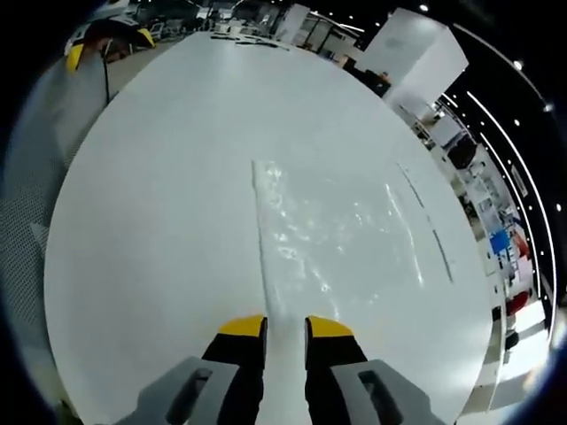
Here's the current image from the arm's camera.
Less than 60 millimeters from the camera: is that where the spot at (303, 315) is?
A. Yes
B. No
B
Say the depth of the spot at (437, 167).
A. 2306 millimeters
B. 1194 millimeters
C. 618 millimeters
C
How much farther from the camera is the spot at (386, 249) than the spot at (166, 214)?
A. 76 millimeters
B. 38 millimeters
A
How much distance separates the camera from the spot at (170, 174)?
A. 144 millimeters
B. 260 millimeters
A
how far apart the spot at (285, 282) and the spot at (303, 315)
(in mm)
30 millimeters
Give me the range from the camera to the spot at (273, 320).
A. 123 millimeters
B. 67 millimeters
A
So how far is the spot at (386, 249) from the spot at (273, 320)?
A. 104 millimeters
B. 248 millimeters
C. 382 millimeters
D. 161 millimeters
D
